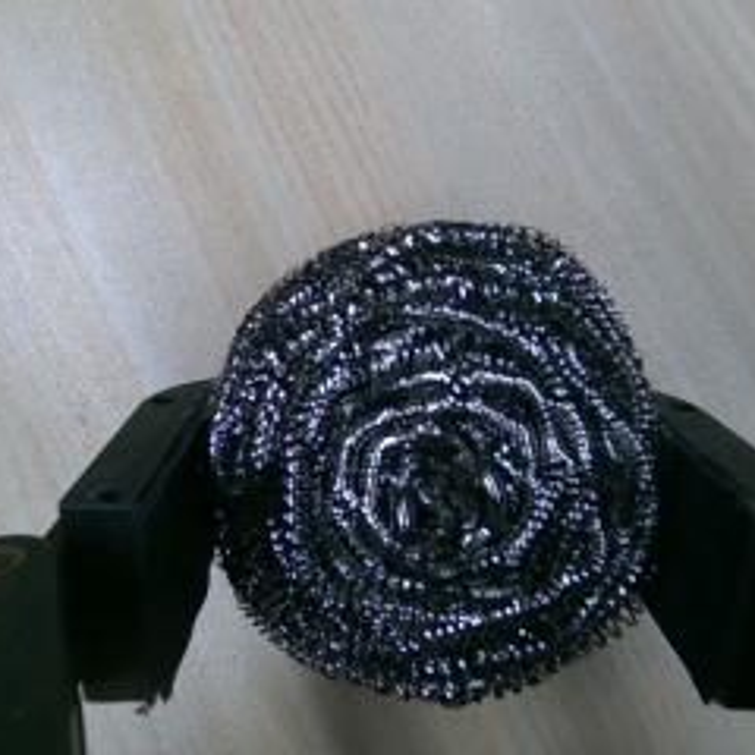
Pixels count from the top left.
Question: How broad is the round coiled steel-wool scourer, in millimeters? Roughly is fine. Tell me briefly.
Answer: Close to 49 mm.

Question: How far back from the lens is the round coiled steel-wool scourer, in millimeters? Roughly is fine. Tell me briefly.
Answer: 72 mm, roughly.

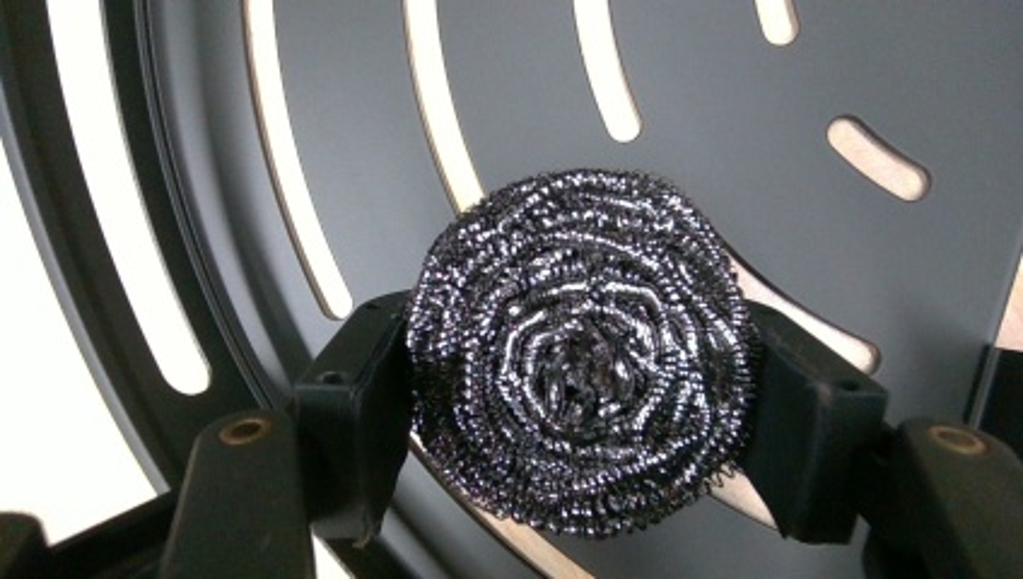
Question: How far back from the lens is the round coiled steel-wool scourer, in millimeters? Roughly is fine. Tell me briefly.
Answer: 67 mm, roughly.

